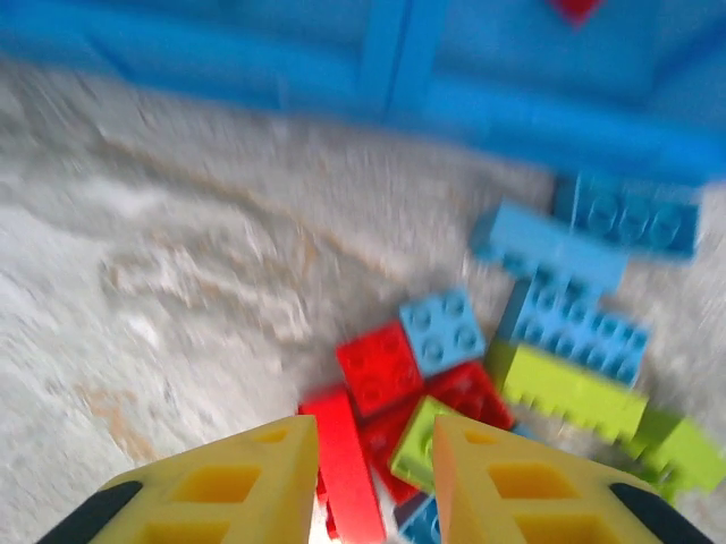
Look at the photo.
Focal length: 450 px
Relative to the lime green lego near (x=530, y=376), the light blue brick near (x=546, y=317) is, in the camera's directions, 1.2 cm right, 2.4 cm up and 1.4 cm forward.
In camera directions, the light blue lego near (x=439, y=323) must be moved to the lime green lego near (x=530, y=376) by 3.8 cm right, 2.2 cm down and 1.0 cm back.
